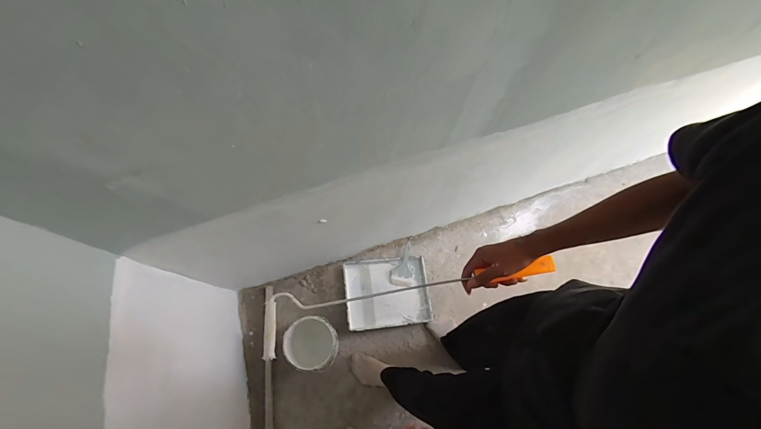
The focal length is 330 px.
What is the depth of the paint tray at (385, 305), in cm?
142.2
